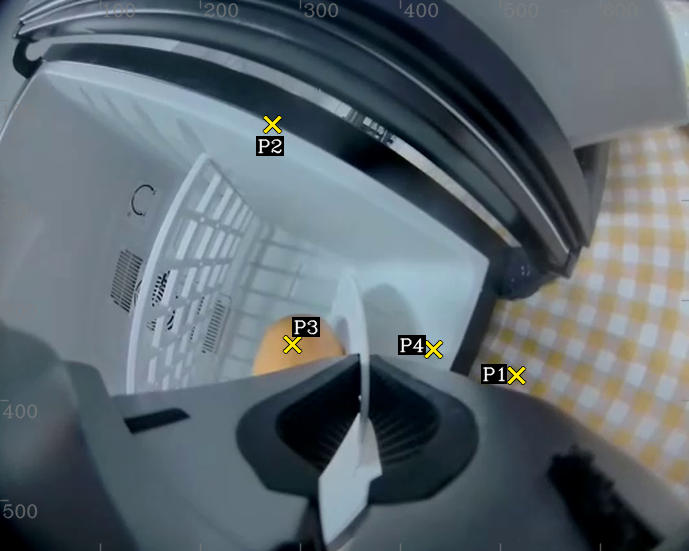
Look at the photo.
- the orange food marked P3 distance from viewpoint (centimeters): 11.8
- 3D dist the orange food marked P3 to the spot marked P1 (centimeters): 14.7
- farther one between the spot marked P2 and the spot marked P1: spot marked P1
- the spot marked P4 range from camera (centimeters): 11.1
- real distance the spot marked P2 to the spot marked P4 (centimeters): 14.3
